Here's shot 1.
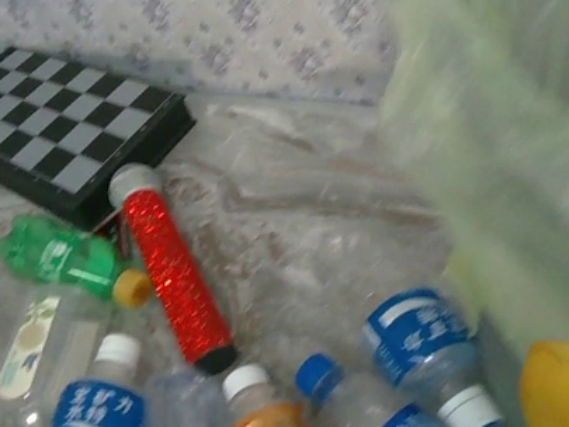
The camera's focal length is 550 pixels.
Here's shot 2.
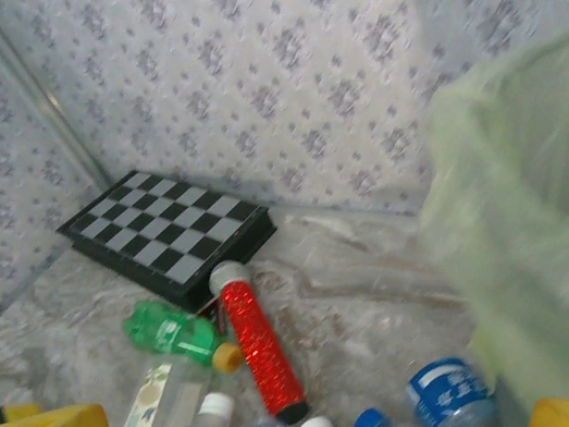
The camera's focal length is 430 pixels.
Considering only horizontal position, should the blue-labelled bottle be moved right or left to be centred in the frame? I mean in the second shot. Left.
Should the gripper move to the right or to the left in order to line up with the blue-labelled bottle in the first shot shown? Right.
